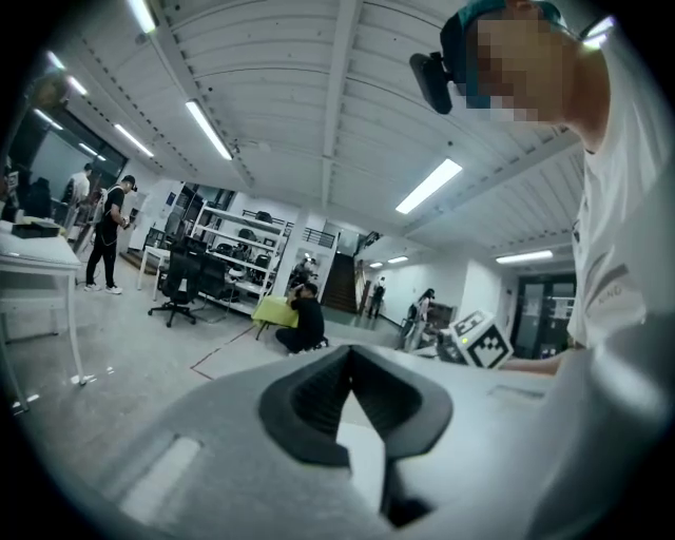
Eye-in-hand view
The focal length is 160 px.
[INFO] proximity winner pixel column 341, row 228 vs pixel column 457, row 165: pixel column 457, row 165
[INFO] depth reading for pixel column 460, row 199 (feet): 7
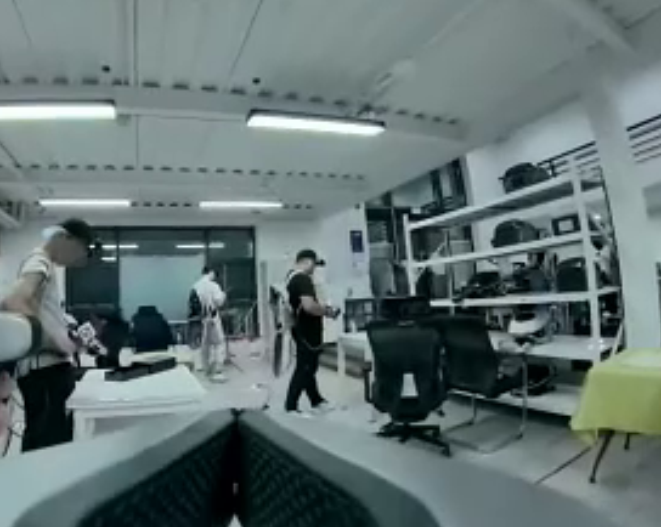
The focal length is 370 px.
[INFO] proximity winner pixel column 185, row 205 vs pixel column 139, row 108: pixel column 139, row 108
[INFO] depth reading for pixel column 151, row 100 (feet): 9
